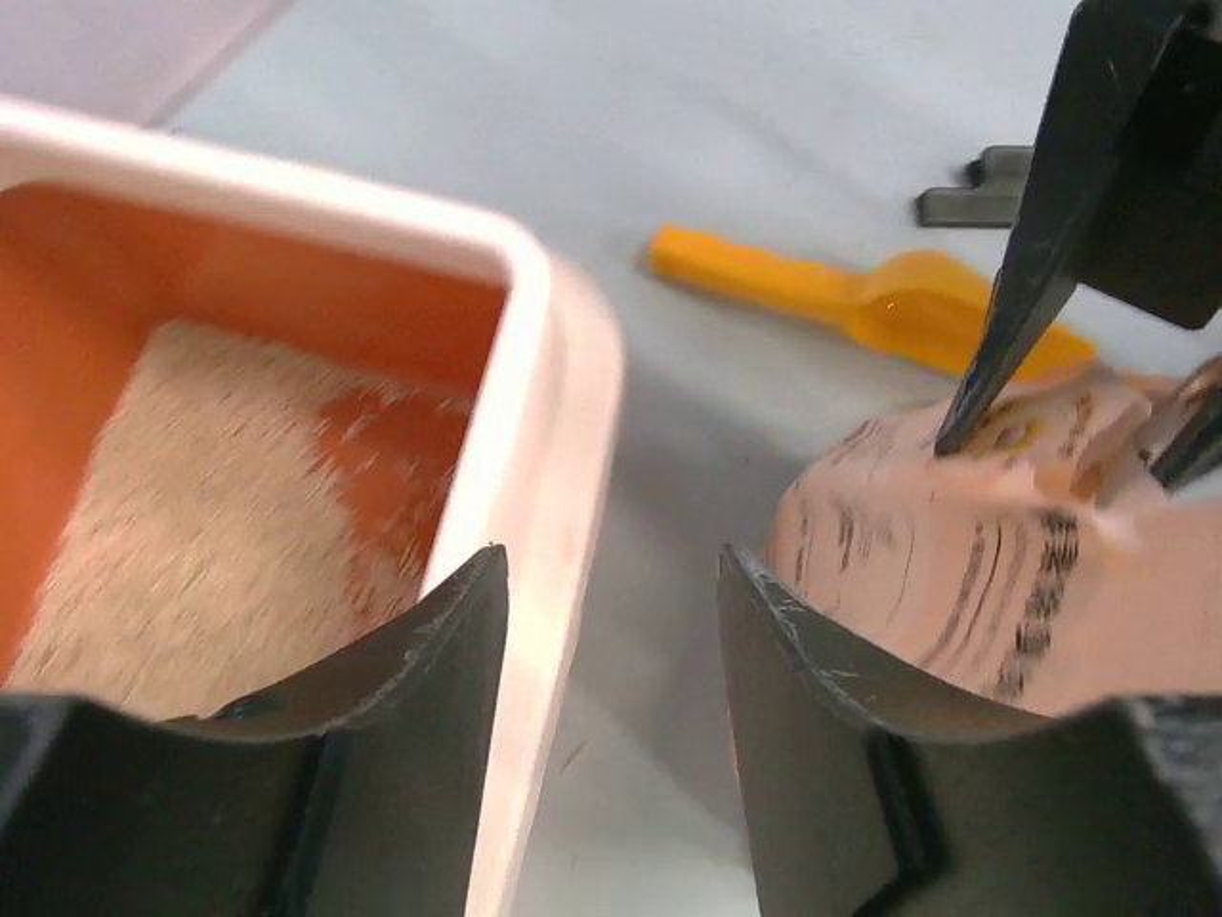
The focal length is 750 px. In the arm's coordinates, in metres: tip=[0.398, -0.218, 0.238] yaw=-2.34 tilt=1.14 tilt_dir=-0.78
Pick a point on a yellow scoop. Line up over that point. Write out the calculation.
Yellow scoop: at (919, 306)
Where the gripper would land: (597, 620)
Offset right in the picture ≈ 0.163 m
Offset up in the picture ≈ 0.154 m
Picture right, in the arm's axes = (cos(yaw), sin(yaw)) = (cos(-2.34), sin(-2.34)) = (-0.696, -0.718)
Picture up, in the arm's axes = (-sin(yaw), cos(yaw)) = (0.718, -0.696)
Move = offset right × picture right + offset up × picture up = 0.163 × (-0.696, -0.718) + 0.154 × (0.718, -0.696) = (-0.003, -0.224) m
Goal = tip + move = (0.398, -0.218) + (-0.003, -0.224) = (0.395, -0.442) m
Length of the move = √((-0.003)² + (-0.224)²) = 0.224 m
Already lined up (within 0.02 m)? 0.224 ≥ 0.02, so no
